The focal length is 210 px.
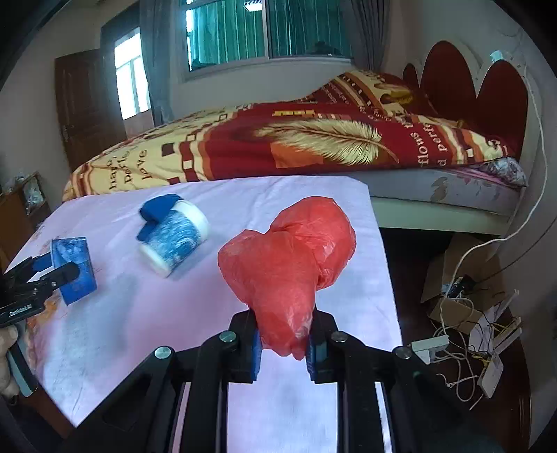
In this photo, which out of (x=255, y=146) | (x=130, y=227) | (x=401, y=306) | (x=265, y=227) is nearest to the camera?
(x=265, y=227)

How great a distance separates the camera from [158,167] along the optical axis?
493mm

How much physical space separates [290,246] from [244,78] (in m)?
1.980

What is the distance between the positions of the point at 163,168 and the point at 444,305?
0.931 metres

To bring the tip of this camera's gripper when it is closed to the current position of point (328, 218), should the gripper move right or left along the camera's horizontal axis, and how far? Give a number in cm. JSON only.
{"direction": "right", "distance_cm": 2.6}

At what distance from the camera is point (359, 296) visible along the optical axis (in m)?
0.201

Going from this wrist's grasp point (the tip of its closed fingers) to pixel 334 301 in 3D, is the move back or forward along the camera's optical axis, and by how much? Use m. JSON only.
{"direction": "forward", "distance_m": 0.071}

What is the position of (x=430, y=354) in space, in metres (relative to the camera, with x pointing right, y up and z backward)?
(0.444, -0.339, -0.449)

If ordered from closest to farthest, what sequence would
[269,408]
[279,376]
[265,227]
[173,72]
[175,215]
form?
[269,408] → [279,376] → [175,215] → [265,227] → [173,72]

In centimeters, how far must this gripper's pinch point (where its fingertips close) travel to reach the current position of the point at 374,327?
10.3

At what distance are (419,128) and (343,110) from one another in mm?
344

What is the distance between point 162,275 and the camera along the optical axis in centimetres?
24.0

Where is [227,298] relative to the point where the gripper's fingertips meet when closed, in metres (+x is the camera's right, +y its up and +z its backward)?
(-0.057, -0.025, -0.086)

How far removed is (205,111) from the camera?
4.792 ft

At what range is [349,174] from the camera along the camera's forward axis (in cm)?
44.9

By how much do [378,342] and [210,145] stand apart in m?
0.515

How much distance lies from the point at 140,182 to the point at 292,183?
454 mm

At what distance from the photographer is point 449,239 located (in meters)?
0.680

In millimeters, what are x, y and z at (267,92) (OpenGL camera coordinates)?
(-117, 1263, -1517)

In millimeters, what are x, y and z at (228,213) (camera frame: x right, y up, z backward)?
(-87, 44, -345)

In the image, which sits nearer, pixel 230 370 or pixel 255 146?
pixel 230 370

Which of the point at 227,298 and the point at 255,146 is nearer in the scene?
the point at 227,298

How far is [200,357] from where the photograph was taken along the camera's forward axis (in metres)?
0.062

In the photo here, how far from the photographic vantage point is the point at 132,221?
368 mm

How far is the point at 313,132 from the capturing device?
44.7cm

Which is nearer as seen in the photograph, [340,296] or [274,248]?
[274,248]

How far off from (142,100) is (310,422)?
354.7cm
